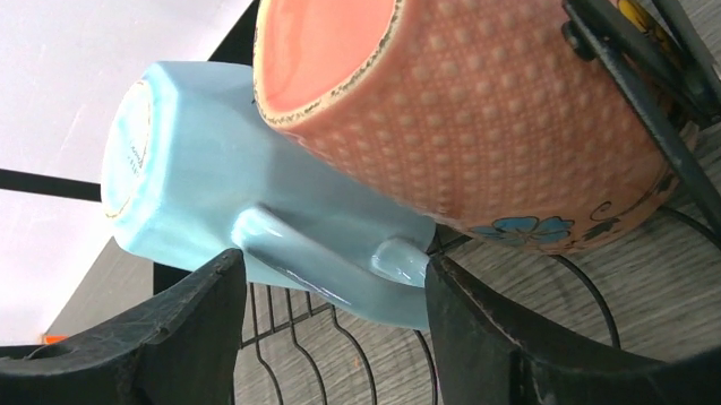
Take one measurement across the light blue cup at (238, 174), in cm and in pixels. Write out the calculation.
Physical span ≈ 11.9 cm
Endpoints: (109, 139), (434, 227)
Span in pixels = √((434 − 109)² + (227 − 139)²) = 337 px
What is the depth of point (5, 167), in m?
0.52
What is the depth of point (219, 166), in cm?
14.2
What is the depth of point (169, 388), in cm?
8.3
